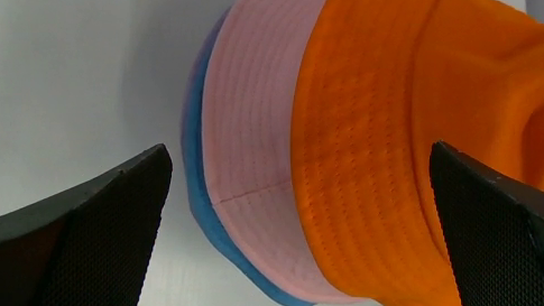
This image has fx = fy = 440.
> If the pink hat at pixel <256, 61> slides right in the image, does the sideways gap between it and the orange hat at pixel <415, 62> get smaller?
Yes
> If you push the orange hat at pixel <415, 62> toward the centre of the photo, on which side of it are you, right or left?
Right
